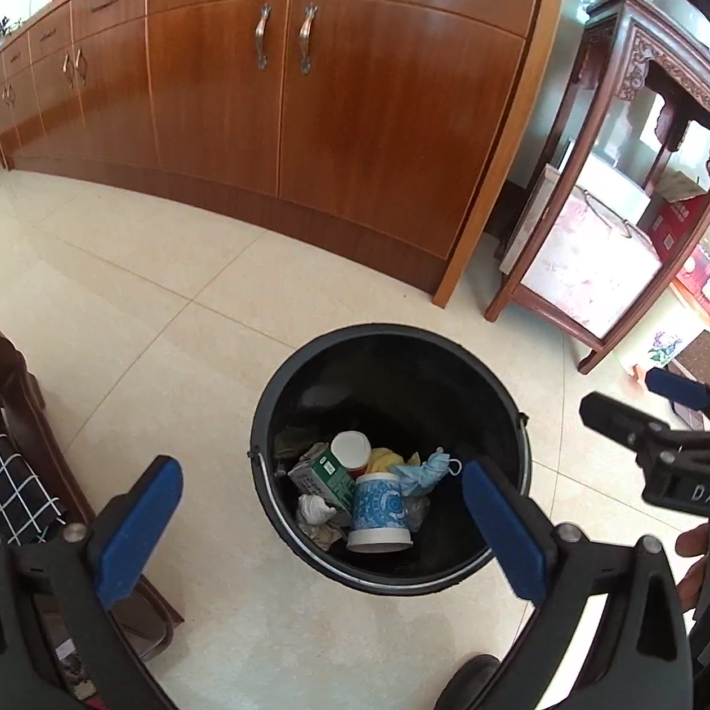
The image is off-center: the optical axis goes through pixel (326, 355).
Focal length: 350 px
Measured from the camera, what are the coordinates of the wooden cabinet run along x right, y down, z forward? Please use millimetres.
(19, -425, 497)
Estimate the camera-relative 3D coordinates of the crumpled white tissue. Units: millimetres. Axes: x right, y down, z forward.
(-4, 170, 375)
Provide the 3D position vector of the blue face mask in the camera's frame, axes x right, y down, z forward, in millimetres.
(129, 126, 378)
